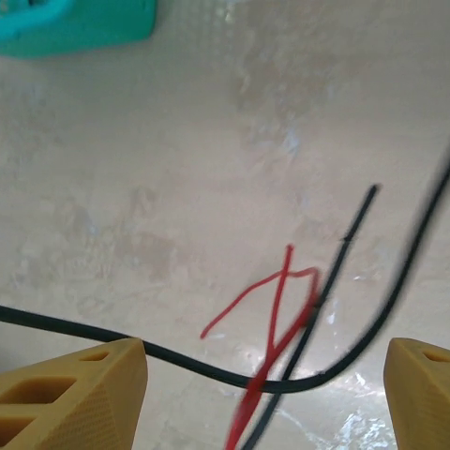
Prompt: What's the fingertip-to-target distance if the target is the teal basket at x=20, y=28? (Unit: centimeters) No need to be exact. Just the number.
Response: 28

